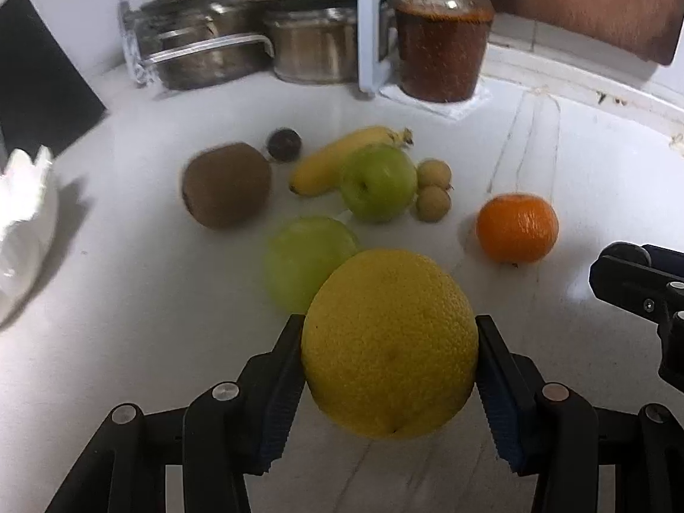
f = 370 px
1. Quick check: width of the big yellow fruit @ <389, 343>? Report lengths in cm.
4.9 cm
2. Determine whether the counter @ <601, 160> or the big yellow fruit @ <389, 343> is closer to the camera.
The big yellow fruit
